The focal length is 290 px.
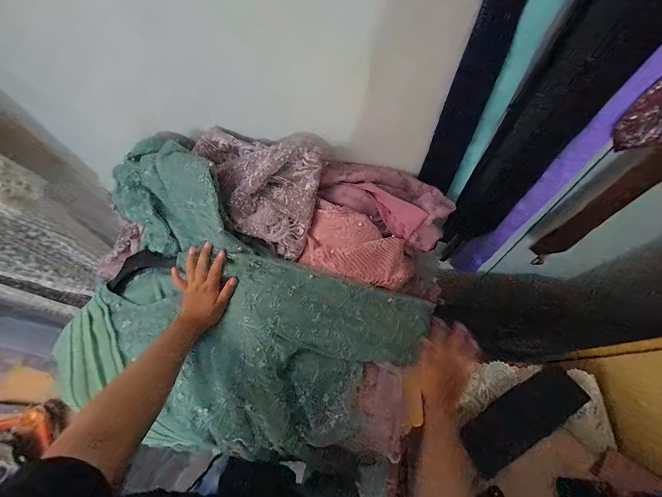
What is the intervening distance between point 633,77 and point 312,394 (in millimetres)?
596

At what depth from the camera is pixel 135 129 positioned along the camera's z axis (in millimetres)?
555

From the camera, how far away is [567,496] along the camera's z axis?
1.620 feet

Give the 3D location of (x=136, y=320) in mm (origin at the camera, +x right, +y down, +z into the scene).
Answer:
(-363, 135, 539)

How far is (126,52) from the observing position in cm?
45.4

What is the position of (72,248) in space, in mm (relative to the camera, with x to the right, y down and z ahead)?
(-586, 0, 654)

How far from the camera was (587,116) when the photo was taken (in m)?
0.376

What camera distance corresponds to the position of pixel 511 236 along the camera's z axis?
630 millimetres

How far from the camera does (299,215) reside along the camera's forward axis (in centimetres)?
47.2

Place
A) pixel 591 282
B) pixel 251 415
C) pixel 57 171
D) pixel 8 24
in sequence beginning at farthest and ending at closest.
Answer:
pixel 591 282 > pixel 57 171 > pixel 251 415 > pixel 8 24

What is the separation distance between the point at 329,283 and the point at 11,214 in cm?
60.5

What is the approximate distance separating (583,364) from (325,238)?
0.760 metres

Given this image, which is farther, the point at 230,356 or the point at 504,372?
the point at 504,372

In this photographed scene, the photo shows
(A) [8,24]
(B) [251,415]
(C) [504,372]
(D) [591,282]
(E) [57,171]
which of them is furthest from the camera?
(D) [591,282]

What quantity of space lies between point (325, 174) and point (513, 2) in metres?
0.325

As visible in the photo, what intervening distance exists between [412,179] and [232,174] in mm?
314

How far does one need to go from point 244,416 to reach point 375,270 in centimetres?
32.6

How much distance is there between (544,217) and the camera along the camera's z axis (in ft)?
1.886

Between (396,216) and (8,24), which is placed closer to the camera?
(8,24)

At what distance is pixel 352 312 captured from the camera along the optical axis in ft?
1.664

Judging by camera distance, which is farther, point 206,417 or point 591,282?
point 591,282

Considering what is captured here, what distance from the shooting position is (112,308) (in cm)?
56.0

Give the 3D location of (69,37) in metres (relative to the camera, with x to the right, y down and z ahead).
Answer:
(-0.330, -0.266, 0.363)
